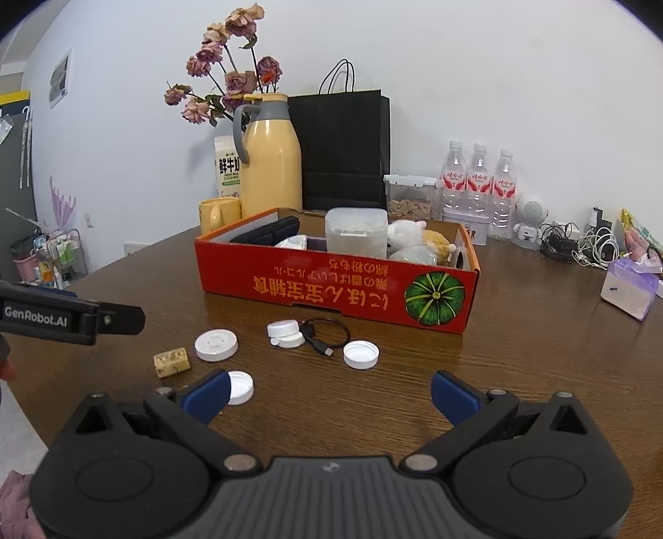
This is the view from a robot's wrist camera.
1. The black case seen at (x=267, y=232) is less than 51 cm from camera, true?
Yep.
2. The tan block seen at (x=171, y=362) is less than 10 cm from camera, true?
Nope.
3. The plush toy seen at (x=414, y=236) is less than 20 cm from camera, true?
Nope.
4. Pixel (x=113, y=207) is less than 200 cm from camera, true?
Yep.
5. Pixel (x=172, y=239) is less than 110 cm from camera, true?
Yep.
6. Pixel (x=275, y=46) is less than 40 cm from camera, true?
Nope.
